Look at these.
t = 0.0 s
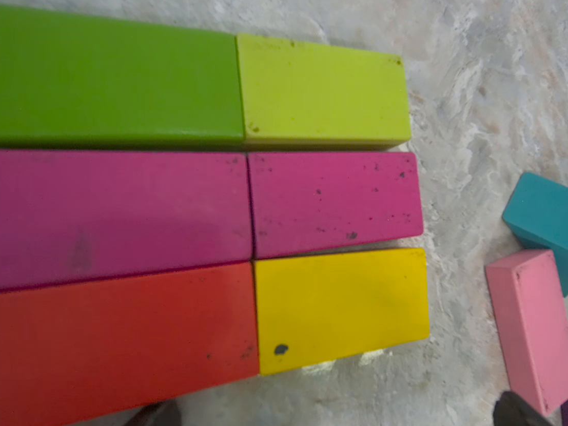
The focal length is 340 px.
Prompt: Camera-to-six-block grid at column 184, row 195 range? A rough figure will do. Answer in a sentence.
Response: That's 10 cm.

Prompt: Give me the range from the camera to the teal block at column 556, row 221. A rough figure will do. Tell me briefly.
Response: About 14 cm.

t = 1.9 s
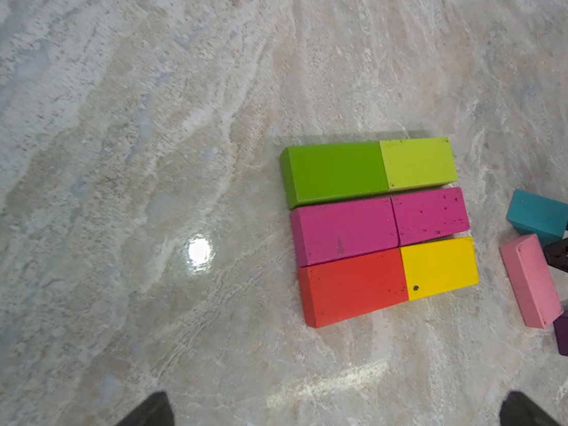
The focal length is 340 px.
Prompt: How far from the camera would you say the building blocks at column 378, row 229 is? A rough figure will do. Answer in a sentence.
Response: The depth is 19 cm.

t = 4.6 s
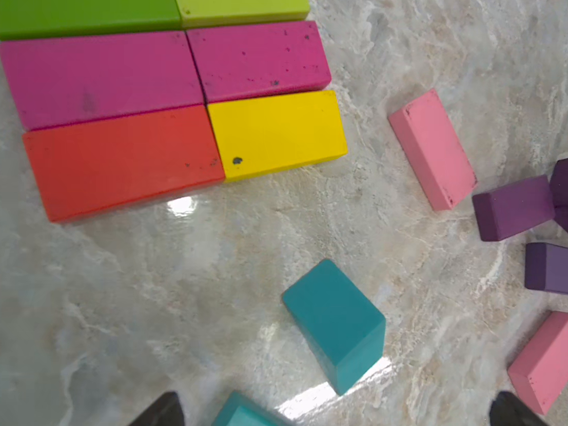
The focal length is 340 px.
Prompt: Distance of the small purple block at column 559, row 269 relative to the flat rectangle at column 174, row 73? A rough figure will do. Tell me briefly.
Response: 25 cm

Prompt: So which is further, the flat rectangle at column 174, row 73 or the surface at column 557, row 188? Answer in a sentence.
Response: My answer is the surface at column 557, row 188.

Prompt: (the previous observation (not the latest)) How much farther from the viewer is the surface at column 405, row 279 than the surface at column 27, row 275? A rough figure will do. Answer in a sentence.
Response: The surface at column 405, row 279 is 4 cm farther back.

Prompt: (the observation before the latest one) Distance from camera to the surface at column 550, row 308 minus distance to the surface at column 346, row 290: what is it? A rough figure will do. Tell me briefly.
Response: Roughly 5 cm.

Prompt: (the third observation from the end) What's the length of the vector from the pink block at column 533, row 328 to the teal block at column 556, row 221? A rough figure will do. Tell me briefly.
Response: roughly 5 cm

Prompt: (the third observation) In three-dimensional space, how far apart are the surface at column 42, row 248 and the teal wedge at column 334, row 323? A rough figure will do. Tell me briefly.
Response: Roughly 11 cm.

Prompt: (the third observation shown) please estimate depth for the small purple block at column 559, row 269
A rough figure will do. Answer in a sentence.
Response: That's 20 cm.

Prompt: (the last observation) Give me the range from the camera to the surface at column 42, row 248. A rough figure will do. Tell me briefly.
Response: Roughly 14 cm from the viewpoint.

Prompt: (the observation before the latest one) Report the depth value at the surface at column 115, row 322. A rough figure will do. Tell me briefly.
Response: Around 16 cm.

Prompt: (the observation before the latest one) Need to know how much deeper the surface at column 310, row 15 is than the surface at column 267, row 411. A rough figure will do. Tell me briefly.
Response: 5 cm behind.

